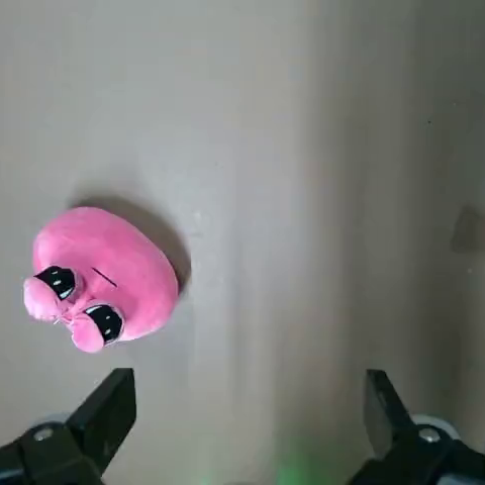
(1) Robot, how far forward along the approach axis is the pink plush near (104, 282) from your fingertips? Use cm.
Solution: 29.2 centimetres or so.
(2) Does the end effector need a leftward or rightward shift to align with the pink plush near (104, 282)?
Solution: It's left for the pink plush near (104, 282).
